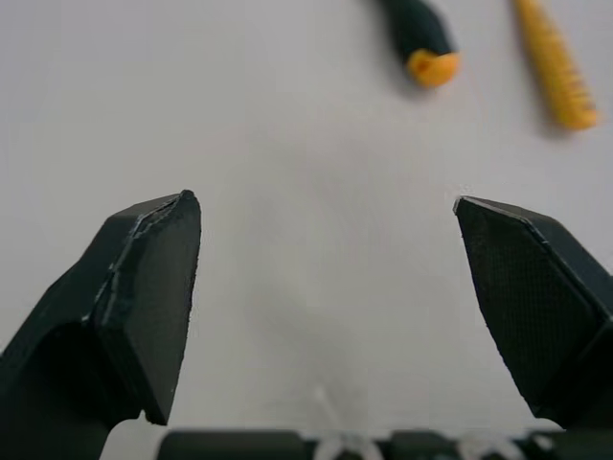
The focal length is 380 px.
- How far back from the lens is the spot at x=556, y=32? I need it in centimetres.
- approximately 22.3 centimetres
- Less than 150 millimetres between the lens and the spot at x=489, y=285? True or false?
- true
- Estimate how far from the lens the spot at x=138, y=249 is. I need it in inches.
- approximately 2.5 inches
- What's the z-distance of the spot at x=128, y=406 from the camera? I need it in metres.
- approximately 0.063 metres
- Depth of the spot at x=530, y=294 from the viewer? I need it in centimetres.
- approximately 6.8 centimetres
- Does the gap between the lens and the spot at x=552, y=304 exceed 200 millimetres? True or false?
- false
